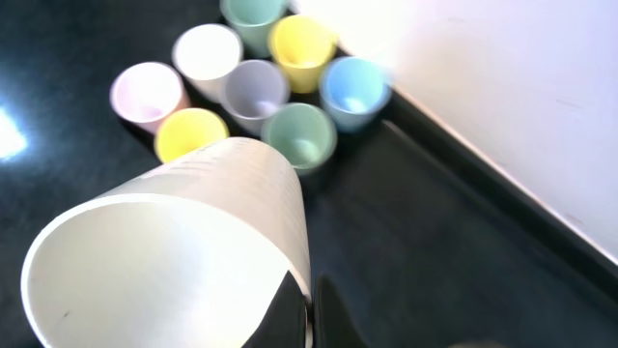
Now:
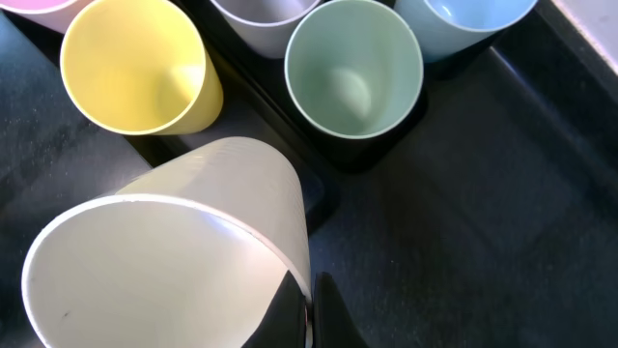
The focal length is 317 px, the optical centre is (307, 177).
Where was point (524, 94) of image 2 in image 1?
[409, 145]
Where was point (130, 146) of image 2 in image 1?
hidden
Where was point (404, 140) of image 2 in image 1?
[341, 177]
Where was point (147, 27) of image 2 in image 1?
[198, 126]
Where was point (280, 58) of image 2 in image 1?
[264, 135]
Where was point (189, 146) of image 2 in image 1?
hidden
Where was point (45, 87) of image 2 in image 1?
[132, 164]
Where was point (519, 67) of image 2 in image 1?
[402, 131]
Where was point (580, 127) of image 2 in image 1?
[444, 160]
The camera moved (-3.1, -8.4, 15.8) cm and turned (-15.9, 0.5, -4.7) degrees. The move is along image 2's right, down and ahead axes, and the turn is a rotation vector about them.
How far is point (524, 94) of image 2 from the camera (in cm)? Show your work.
In image 1: (409, 145)
Lens distortion: small
With the camera's turn undone = (409, 145) rotated by (15.9, -0.5, 4.7) degrees = (419, 61)
Parallax in x = 419 - 524 = -105 px
Pixels from centre = 419 - 307 = 112 px
Depth = (focal length * move right - pixels from centre * move ahead) / parallax = (317 * (-3.1) - 112 * 15.8) / (-105) = (-982.7 - 1769.6) / (-105) = -2752.3 / (-105) = 26.2 cm
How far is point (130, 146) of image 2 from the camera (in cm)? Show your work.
In image 1: hidden, so can't triangulate
Estimated depth: about 24.9 cm
